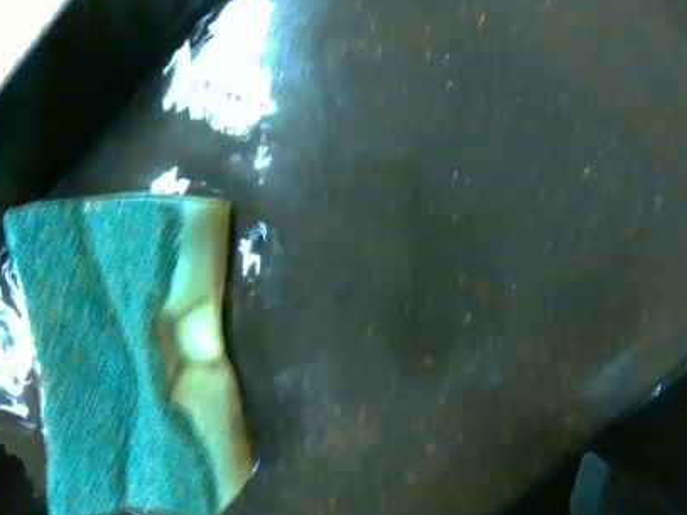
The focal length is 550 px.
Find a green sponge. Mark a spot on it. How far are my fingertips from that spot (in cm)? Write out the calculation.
Where the fingertips would meet: at (296, 483), depth ≈ 9.5 cm
Green sponge: at (119, 255), depth ≈ 14.3 cm
Forward = object depth − fingertip depth = 14.3 − 9.5 = 4.8 cm
Right of the fingertips ≈ -4.7 cm
Down from the fingertips ≈ -4.3 cm
Total distance = √(forward² + right² + down²) = √(4.8² + (-4.7)² + (-4.3)²) = 8.0 cm
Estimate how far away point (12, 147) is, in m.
0.142
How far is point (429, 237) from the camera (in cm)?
15.9
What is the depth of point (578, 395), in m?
0.162
